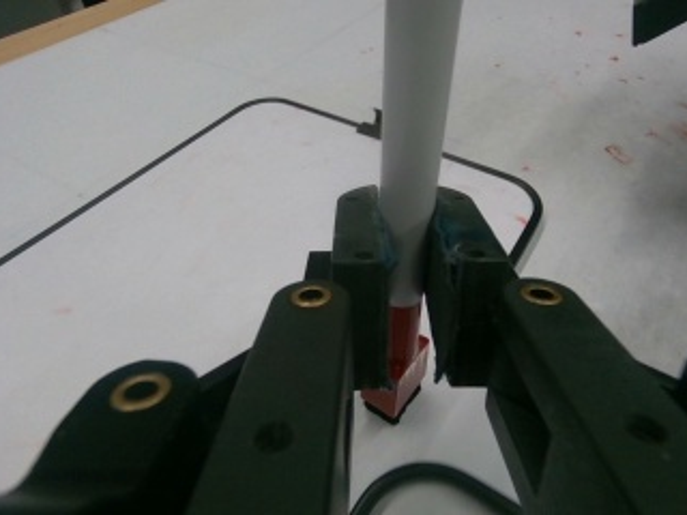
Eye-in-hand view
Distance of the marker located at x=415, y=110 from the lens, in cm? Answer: About 8.0 centimeters.
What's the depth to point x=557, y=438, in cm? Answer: About 5.5 centimeters.
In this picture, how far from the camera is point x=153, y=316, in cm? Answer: About 15.8 centimeters.
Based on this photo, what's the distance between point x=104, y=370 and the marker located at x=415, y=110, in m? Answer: About 0.122 meters.
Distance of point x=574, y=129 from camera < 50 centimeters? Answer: Yes.
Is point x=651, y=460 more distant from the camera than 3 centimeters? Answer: Yes.
